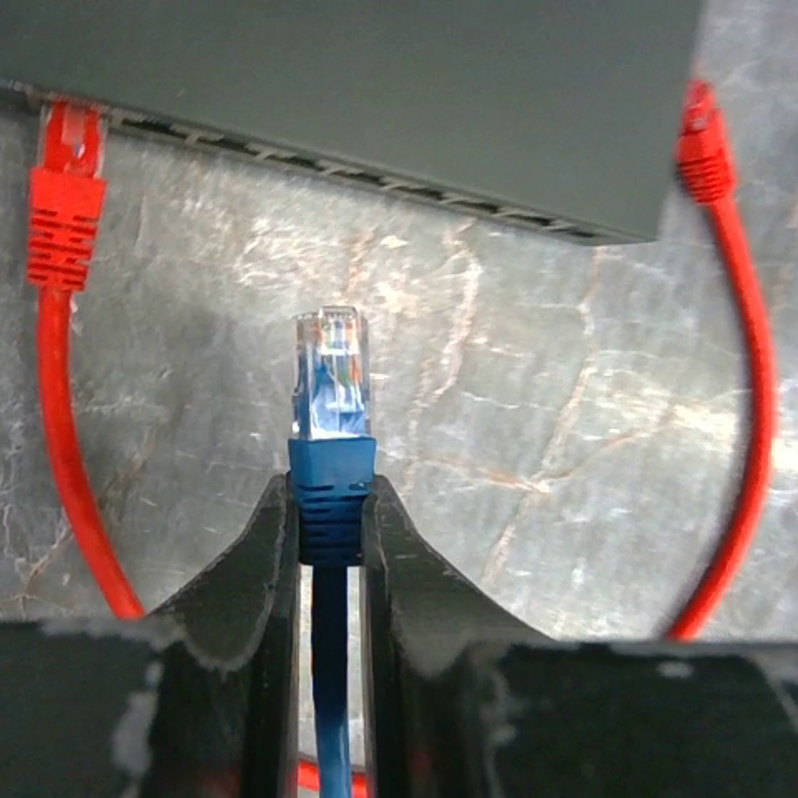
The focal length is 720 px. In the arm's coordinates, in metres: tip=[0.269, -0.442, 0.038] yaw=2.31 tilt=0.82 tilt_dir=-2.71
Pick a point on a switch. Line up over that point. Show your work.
Switch: at (293, 85)
Where the gripper would land: (301, 466)
Offset right in the picture ≈ -0.009 m
Offset up in the picture ≈ 0.080 m
Picture right, in the arm's axes = (cos(yaw), sin(yaw)) = (cos(2.31), sin(2.31)) = (-0.674, 0.739)
Picture up, in the arm's axes = (-sin(yaw), cos(yaw)) = (-0.739, -0.674)
Move = offset right * picture right + offset up * picture up = -0.009 * (-0.674, 0.739) + 0.080 * (-0.739, -0.674) = (-0.053, -0.061) m
Target = tip + move = (0.269, -0.442) + (-0.053, -0.061) = (0.216, -0.503) m
Distance to move = sqrt((-0.053)^2 + (-0.061)^2) = 0.081 m
Lined up already (within 0.02 m)? 0.081 >= 0.02, so no
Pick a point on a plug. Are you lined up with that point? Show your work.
Plug: at (330, 379)
Where the gripper would land: (301, 466)
Offset right in the picture ≈ -0.008 m (measured parallel to the ground, though from here the point appears right of the landing spot)
Offset up in the picture ≈ 0.025 m
Picture right, in the arm's axes = (cos(yaw), sin(yaw)) = (cos(2.31), sin(2.31)) = (-0.674, 0.739)
Picture up, in the arm's axes = (-sin(yaw), cos(yaw)) = (-0.739, -0.674)
Move = offset right * picture right + offset up * picture up = -0.008 * (-0.674, 0.739) + 0.025 * (-0.739, -0.674) = (-0.013, -0.023) m
Target = tip + move = (0.269, -0.442) + (-0.013, -0.023) = (0.256, -0.465) m
Distance to move = sqrt((-0.013)^2 + (-0.023)^2) = 0.026 m
Lined up (within 0.02 m)? 0.026 >= 0.02, so no
